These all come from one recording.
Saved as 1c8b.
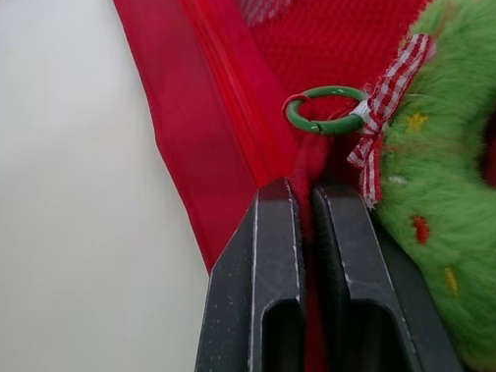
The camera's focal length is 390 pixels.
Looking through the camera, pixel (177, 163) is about 13.5 cm away.
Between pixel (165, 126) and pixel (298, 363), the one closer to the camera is pixel (298, 363).
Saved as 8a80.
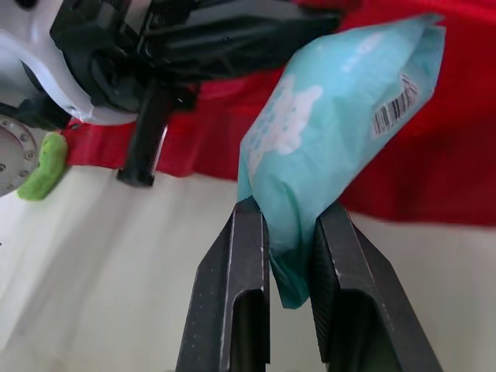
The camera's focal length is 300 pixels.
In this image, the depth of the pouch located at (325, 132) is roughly 7.4 cm.
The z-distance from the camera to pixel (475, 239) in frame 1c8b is 6.2 cm.
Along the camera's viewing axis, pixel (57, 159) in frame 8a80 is 30.4 cm out.
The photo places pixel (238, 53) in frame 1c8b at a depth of 13.7 cm.
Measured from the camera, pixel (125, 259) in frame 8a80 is 19.9 cm away.
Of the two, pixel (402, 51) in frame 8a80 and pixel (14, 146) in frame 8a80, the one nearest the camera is pixel (402, 51) in frame 8a80.
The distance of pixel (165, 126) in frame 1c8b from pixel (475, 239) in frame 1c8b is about 11.4 cm.
